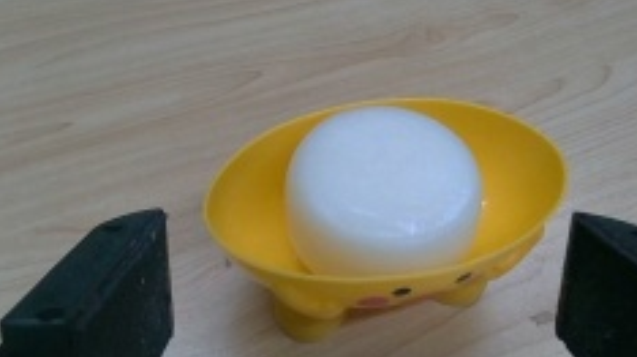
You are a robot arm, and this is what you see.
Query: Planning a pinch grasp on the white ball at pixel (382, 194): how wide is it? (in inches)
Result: 2.5in or so.
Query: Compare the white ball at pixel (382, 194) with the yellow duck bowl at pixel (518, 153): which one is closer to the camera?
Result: The closer one is the white ball.
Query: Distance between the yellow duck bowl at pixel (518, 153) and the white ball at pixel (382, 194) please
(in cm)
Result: Approximately 6.8cm.
